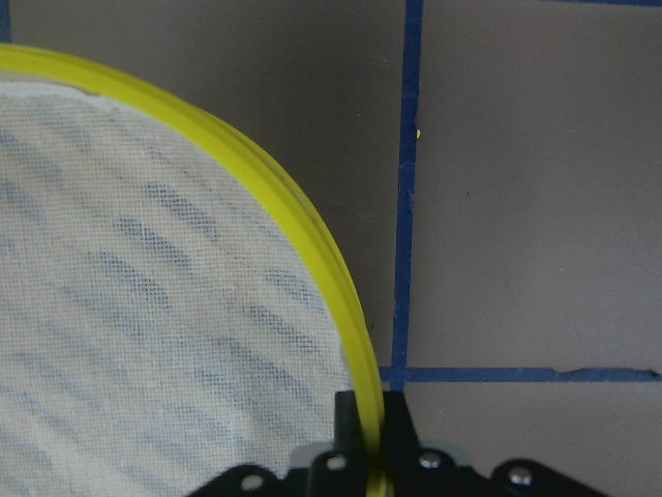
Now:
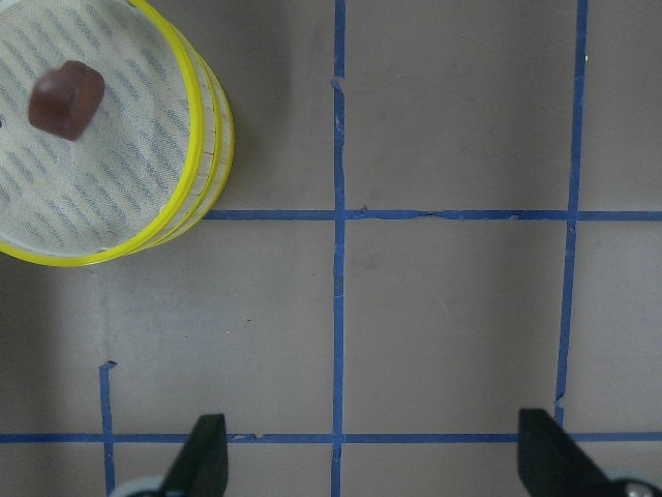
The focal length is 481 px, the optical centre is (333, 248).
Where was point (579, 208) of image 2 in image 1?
[408, 364]
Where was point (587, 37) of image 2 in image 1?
[418, 100]
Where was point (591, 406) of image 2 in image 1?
out of view
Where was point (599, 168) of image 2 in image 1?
[438, 304]
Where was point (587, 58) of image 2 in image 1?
[418, 134]
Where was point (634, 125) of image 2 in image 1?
[494, 240]
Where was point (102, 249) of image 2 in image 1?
out of view
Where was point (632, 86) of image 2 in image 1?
[492, 179]
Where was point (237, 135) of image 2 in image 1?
out of view
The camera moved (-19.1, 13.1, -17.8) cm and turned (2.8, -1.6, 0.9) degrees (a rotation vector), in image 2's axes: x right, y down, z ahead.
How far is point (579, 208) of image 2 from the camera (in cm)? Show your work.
In image 1: (408, 364)
Lens distortion: small
With the camera's turn undone = (408, 364) rotated by (-2.8, 1.6, -0.9) degrees = (425, 388)
Disparity in y = 388 - 208 = 180 px
Pixels from centre = 388 - 248 = 140 px
Depth = (focal length * move down - pixels from centre * move ahead) / disparity = (481 * 13.1 - 140 * (-17.8)) / 180 = (6301.1 - (-2492)) / 180 = 8793.1 / 180 = 48.9 cm
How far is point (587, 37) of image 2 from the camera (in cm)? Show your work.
In image 1: (418, 100)
Lens distortion: small
With the camera's turn undone = (418, 100) rotated by (-2.8, 1.6, -0.9) degrees = (429, 123)
Disparity in x = 429 - 587 = -158 px
Pixels from centre = 429 - 333 = 96 px
Depth = (focal length * move right - pixels from centre * move ahead) / disparity = (481 * (-19.1) - 96 * (-17.8)) / (-158) = (-9187.1 - (-1708.8)) / (-158) = -7478.3 / (-158) = 47.3 cm
